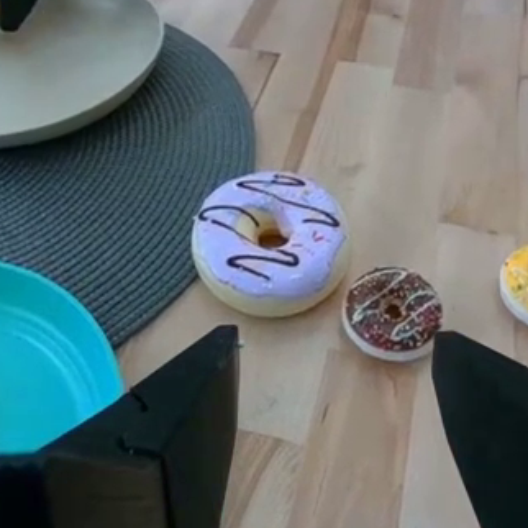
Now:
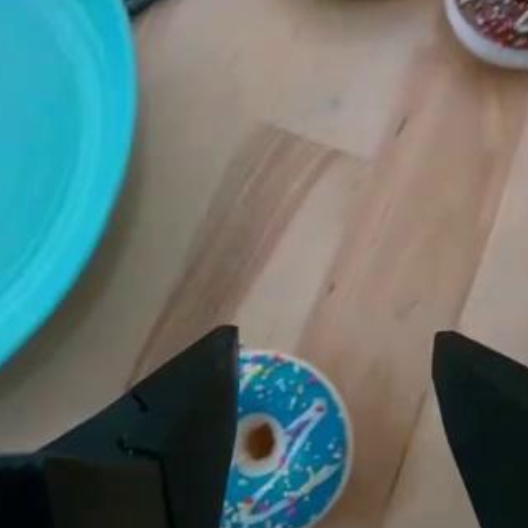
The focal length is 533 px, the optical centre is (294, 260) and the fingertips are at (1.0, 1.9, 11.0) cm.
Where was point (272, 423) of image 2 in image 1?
out of view
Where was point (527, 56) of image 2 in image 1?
[405, 354]
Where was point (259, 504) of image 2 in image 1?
out of view
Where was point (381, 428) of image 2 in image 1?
out of view
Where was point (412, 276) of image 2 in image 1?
out of view
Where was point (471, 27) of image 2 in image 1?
[362, 339]
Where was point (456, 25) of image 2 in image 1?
[353, 337]
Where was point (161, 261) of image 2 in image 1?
out of view
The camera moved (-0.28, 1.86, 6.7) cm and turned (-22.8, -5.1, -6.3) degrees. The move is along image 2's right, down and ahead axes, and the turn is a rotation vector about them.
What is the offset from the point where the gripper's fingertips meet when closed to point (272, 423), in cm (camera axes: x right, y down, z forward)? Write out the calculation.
Match in image 1: out of view, so can't triangulate
Depth ≈ 14.0 cm
Right of the camera = (x - centre x) · depth / focal length = (272 - 294) · 14.0 / 533 = -0.6 cm
Down from the camera = (y - centre y) · depth / focal length = (423 - 260) · 14.0 / 533 = 4.3 cm
From the fingertips = (right, down, depth) - fingertips = (-0.6, 4.3, 14.0) - (1.0, 1.9, 11.0) = (-1.6, 2.4, 3.0) cm
Would closing now pinch that exact spot? no
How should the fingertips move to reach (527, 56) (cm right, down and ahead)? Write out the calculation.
Match in image 1: (405, 354)
Lens distortion: small
With the camera's turn undone = (405, 354) rotated by (22.8, 5.1, 6.3) degrees = (457, 154)
Shift in y = 154 - 56 = 98 px
Pixels from centre = 154 - 260 = -106 px
Depth = (focal length · move down - pixels from centre · move ahead) / shift = (533 · 1.86 - (-106) · 6.7) / 98 = (991.38 - (-710.2)) / 98 = 1701.58 / 98 = 17.4 cm
Right of the camera = (x - centre x) · depth / focal length = (527 - 294) · 17.4 / 533 = 7.6 cm
Down from the camera = (y - centre y) · depth / focal length = (56 - 260) · 17.4 / 533 = -6.7 cm
From the fingertips = (right, down, depth) - fingertips = (7.6, -6.7, 17.4) - (1.0, 1.9, 11.0) = (6.6, -8.6, 6.4) cm
Would closing now pinch that exact spot? no
